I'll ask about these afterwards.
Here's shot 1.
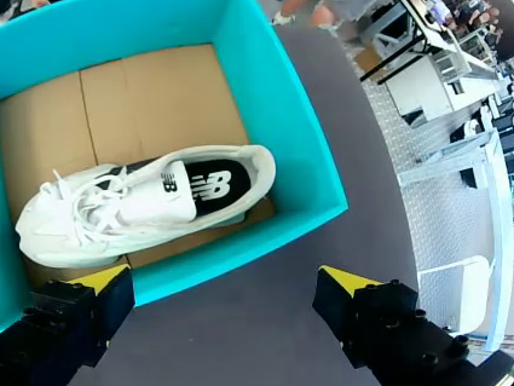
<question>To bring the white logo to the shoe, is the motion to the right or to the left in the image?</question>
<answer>left</answer>
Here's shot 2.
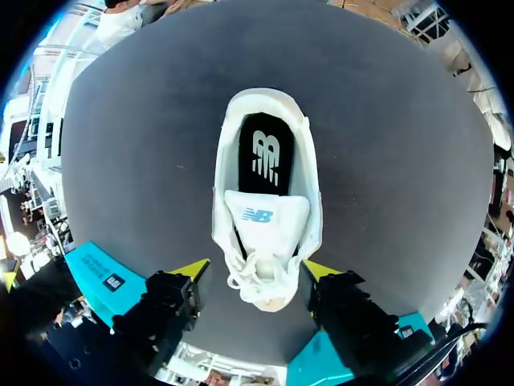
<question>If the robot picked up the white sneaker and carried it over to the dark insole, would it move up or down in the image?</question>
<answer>up</answer>
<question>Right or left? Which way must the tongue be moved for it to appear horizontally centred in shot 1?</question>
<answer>right</answer>
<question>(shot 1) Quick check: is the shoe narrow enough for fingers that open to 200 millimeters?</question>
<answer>yes</answer>
